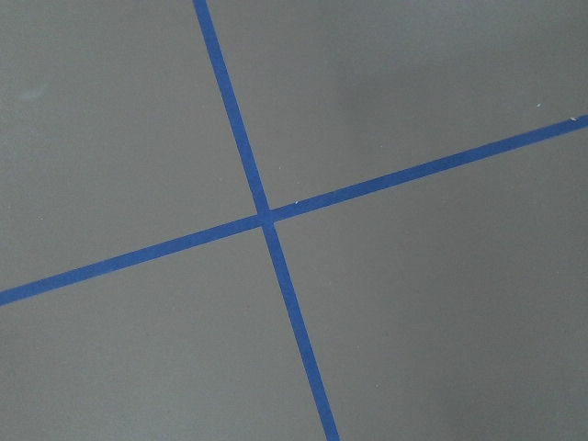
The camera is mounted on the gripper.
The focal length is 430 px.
Operator: Camera distance of the surface at <382, 113>? No need to be exact.
Robot: It's about 345 millimeters away.
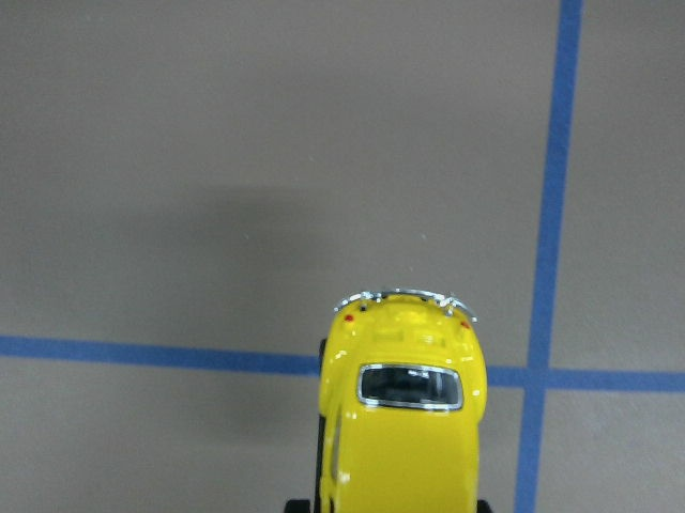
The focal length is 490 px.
Operator: Camera distance of the surface at <557, 40>? No need to be exact.
Robot: It's about 225 millimeters away.
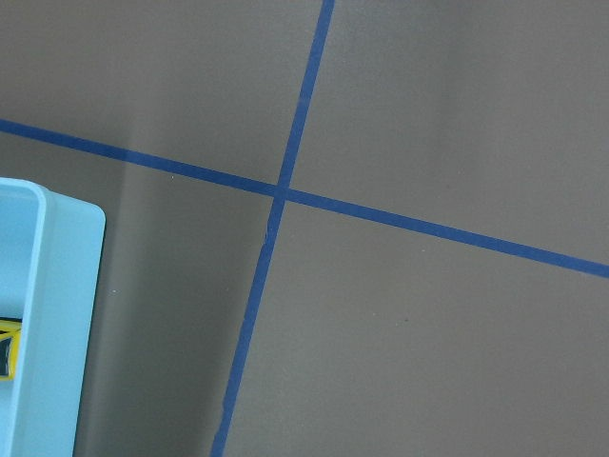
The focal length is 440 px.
Operator: Camera distance of the surface at <566, 261>? No need to be exact.
Robot: It's about 373 millimeters away.
